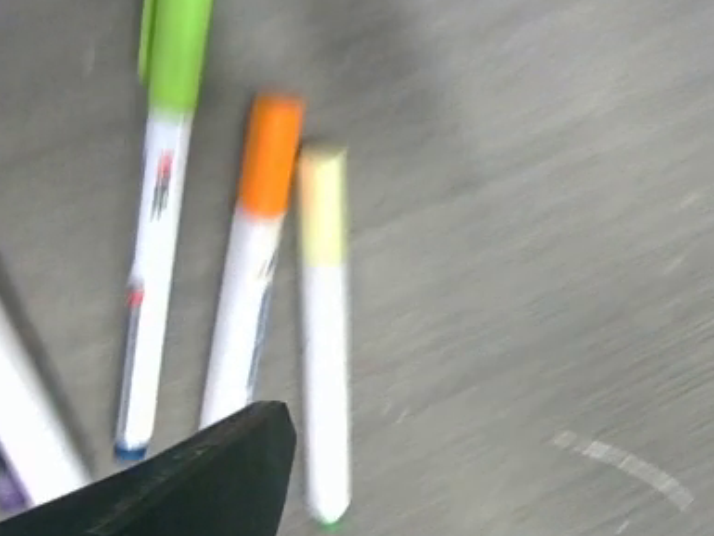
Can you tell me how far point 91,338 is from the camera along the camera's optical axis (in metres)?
0.235

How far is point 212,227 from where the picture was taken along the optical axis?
229mm

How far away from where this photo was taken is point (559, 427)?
278 millimetres

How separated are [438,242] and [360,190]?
0.029m

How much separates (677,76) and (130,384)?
0.600ft

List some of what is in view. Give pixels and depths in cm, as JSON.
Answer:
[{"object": "thin white-barrelled marker pens", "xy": [240, 290], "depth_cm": 22.9}]

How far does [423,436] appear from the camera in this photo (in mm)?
267

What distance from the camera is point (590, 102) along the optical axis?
23.5cm

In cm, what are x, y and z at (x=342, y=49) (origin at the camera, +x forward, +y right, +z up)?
(21.8, -0.3, 5.7)

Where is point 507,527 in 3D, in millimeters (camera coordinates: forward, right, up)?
(290, 56, -97)

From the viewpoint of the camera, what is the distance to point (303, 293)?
23.9cm

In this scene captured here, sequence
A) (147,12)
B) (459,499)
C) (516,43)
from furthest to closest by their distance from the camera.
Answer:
(459,499)
(516,43)
(147,12)

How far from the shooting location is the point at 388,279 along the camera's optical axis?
0.244 meters

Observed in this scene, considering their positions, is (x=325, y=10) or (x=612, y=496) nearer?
(x=325, y=10)

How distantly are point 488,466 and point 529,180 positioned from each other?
0.341 feet

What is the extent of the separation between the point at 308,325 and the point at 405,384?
4.0cm

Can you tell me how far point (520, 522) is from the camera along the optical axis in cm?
29.1

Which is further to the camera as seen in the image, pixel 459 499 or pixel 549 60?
pixel 459 499
